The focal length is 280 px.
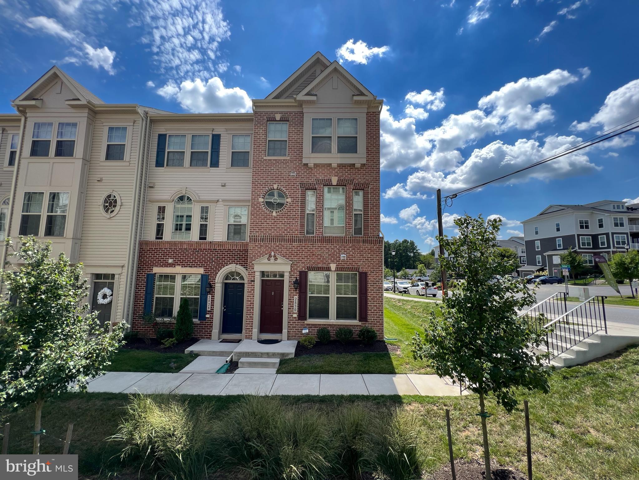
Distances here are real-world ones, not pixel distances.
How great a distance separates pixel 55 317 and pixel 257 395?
3783 millimetres

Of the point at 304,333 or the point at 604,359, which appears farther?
the point at 304,333

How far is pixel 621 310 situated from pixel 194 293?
20.3m

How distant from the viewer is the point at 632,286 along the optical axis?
27.0 metres

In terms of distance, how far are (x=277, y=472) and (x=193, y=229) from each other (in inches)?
421

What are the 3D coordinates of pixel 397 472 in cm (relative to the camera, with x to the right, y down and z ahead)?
(109, 325, 387)

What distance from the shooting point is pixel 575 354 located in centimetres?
746

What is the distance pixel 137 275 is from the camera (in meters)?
12.2

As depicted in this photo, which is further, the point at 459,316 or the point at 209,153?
the point at 209,153

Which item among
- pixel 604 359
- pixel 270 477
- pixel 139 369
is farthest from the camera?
pixel 139 369

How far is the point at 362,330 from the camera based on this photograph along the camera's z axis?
1065 cm

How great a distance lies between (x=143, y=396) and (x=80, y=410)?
215cm

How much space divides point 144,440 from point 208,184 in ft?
34.1

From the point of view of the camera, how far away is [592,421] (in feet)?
17.3

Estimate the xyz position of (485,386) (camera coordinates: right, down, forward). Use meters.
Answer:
(2.45, 2.16, 4.08)

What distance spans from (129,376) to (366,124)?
12.3 metres

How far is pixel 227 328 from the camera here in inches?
476

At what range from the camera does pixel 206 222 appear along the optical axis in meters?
12.6

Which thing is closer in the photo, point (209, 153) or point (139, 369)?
point (139, 369)

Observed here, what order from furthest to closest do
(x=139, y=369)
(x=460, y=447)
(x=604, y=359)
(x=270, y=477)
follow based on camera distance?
(x=139, y=369) → (x=604, y=359) → (x=460, y=447) → (x=270, y=477)

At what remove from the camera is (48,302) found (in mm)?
4262

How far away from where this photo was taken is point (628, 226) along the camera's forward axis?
41344 millimetres

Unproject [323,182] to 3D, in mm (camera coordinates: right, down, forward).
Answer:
(167, -2451, 11812)
